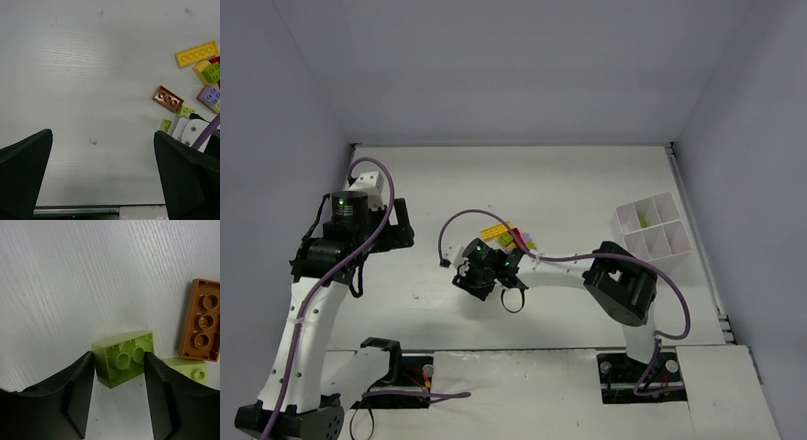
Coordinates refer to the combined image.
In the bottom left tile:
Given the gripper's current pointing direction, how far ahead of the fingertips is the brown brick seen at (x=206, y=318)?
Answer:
~2.2 centimeters
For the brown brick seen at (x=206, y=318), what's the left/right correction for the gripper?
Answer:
Right by 7.1 centimeters
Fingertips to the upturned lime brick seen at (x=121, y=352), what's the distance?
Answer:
~2.0 centimeters
